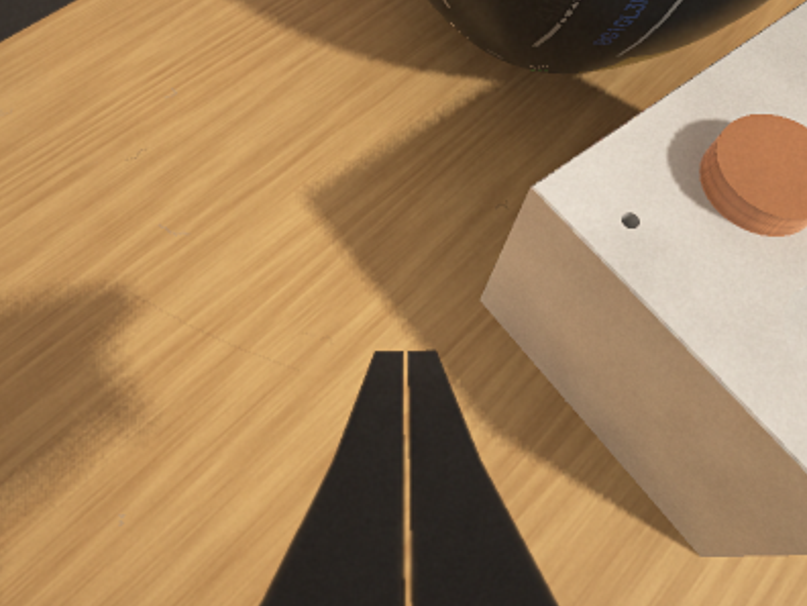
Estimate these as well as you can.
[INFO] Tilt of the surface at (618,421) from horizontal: 90 deg
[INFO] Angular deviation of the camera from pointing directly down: 22 deg
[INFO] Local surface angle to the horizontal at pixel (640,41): 67 deg
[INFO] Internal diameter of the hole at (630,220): 0.4 centimetres
